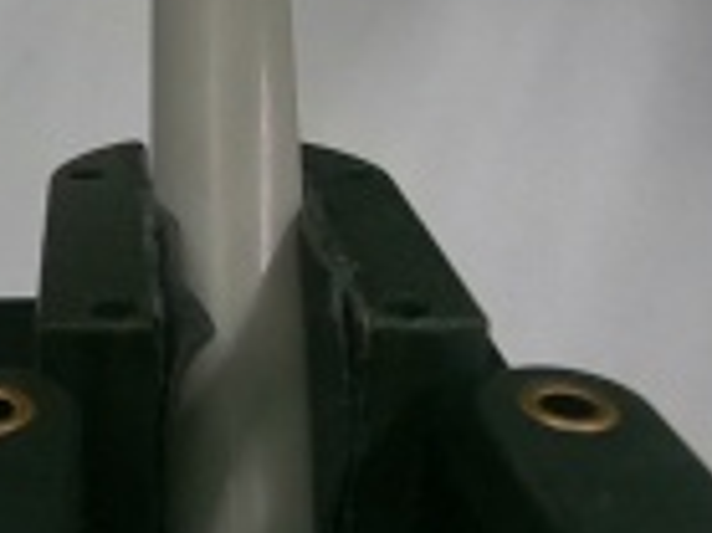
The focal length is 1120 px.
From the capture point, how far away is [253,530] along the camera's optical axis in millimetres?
92

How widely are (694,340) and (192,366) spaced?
0.270m

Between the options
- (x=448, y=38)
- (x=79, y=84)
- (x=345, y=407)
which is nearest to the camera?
(x=345, y=407)

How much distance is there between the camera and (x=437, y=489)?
0.285ft

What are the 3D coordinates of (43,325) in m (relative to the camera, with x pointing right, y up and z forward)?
(-0.023, -0.004, 0.080)

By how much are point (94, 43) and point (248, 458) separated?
274mm

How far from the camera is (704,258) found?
1.183ft

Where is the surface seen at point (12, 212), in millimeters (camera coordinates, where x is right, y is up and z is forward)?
(-97, 15, 303)

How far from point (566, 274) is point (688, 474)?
0.271 meters

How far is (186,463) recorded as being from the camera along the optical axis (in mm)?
94

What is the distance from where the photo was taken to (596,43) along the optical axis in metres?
0.400

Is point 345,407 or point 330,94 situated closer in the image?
point 345,407

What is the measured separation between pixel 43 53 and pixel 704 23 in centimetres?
23.1

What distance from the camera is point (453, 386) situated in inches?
3.42

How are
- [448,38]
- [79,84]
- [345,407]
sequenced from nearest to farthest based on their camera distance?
[345,407] → [79,84] → [448,38]

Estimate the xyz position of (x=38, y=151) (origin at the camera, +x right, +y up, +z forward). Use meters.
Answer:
(-0.093, 0.034, 0.316)

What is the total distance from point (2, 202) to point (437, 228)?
5.03 inches

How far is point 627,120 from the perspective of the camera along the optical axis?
15.13 inches

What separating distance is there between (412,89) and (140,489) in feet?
0.964

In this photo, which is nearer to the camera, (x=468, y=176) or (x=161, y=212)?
(x=161, y=212)

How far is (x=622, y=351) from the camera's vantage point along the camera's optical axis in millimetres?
334

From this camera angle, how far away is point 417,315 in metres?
0.088
